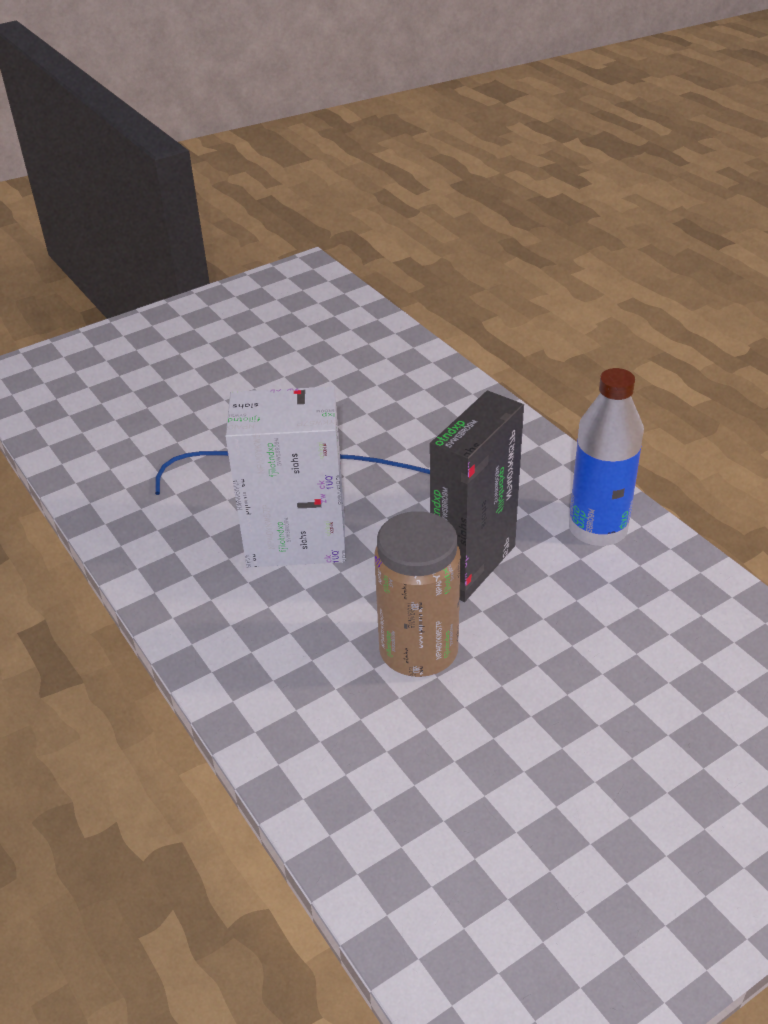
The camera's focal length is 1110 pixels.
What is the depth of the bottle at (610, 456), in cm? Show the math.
Actual span ≈ 5.6 cm
Edges: (576, 452), (638, 461)
Apparent span = √((638 - 576)² + (461 - 452)²) = 63 px
Depth = focal length × actual span / apparent span = 1110 × 5.6 / 63 = 98.7 cm
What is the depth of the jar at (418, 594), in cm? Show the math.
Actual span ≈ 6.7 cm
Edges: (376, 594), (459, 594)
Apparent span = 459 - 376 = 83 px
Depth = focal length × actual span / apparent span = 1110 × 6.7 / 83 = 89.6 cm
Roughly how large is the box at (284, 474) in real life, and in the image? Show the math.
Actual span ≈ 17.1 cm
Edges: (278, 389), (291, 564)
Apparent span = √((291 - 278)² + (564 - 389)²) = 175 px
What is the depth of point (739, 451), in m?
2.161
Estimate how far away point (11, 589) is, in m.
1.941
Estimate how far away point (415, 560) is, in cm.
86.1
